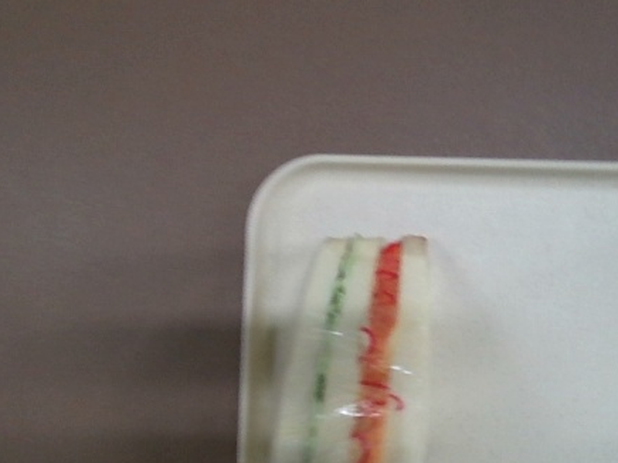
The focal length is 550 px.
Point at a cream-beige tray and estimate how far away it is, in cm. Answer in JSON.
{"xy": [610, 323], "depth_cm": 24.6}
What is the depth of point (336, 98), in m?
0.259
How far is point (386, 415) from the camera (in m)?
0.224
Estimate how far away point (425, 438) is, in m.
0.257
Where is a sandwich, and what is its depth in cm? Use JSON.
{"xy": [346, 408], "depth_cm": 22.2}
